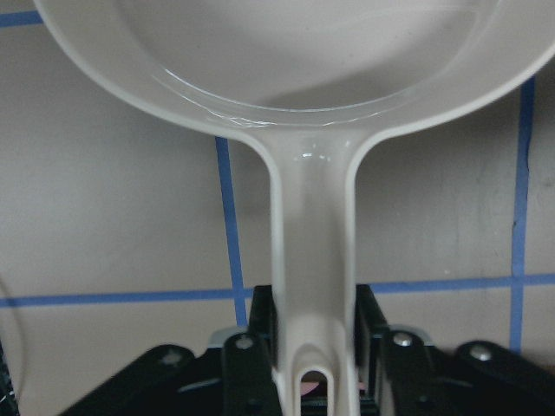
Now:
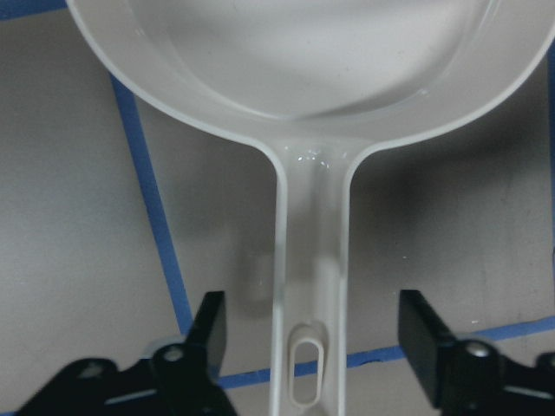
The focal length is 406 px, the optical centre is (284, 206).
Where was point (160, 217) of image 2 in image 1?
[223, 165]
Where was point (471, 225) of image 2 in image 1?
[451, 197]
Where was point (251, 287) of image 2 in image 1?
hidden
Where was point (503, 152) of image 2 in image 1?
[481, 143]
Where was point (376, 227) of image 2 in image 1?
[379, 190]
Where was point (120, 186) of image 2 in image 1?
[197, 139]
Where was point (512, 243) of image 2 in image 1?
[481, 214]
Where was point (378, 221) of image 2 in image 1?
[381, 185]
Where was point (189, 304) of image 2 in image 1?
[235, 231]
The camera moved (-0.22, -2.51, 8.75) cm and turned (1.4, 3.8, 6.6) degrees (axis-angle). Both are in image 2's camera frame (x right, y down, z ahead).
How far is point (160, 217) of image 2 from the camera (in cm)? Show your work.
Same point in image 1: (223, 165)
Lens distortion: small
With the camera's turn undone = (223, 165) rotated by (-1.4, -3.8, -6.6) degrees = (192, 183)
Parallax in y = 183 - 217 = -34 px
Pixels from centre = 183 - 206 = -23 px
Depth = (focal length · move down - pixels from centre · move ahead) / parallax = (406 · (-2.51) - (-23) · 8.75) / (-34) = (-1019.06 - (-201.25)) / (-34) = -817.81 / (-34) = 24.1 cm
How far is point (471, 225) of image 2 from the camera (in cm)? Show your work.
Same point in image 1: (451, 197)
Lens distortion: small
With the camera's turn undone = (451, 197) rotated by (-1.4, -3.8, -6.6) degrees = (419, 190)
Parallax in x = 419 - 471 = -52 px
Pixels from centre = 419 - 284 = 135 px
Depth = (focal length · move right - pixels from centre · move ahead) / parallax = (406 · (-0.22) - 135 · 8.75) / (-52) = (-89.32 - 1181.25) / (-52) = -1270.57 / (-52) = 24.4 cm
